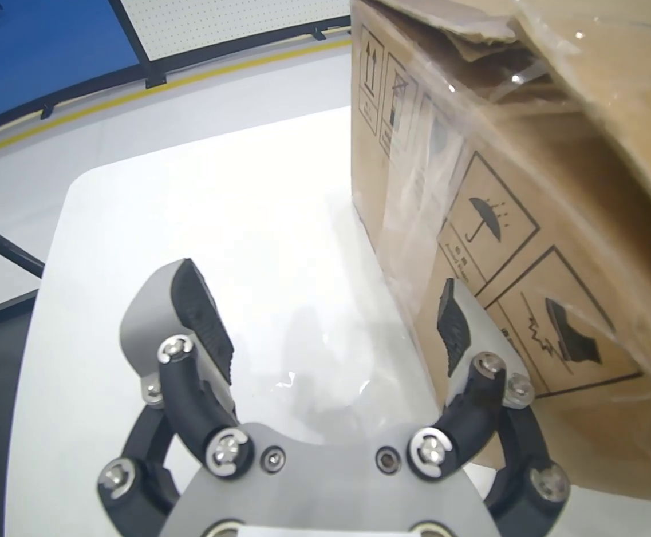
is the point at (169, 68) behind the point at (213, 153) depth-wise yes
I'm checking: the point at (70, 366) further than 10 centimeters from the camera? yes
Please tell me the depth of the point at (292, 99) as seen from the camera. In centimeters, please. around 154.6 centimeters
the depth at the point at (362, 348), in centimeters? around 20.7 centimeters
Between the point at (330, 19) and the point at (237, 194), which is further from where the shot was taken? the point at (330, 19)
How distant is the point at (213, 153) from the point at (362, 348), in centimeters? around 29.3 centimeters
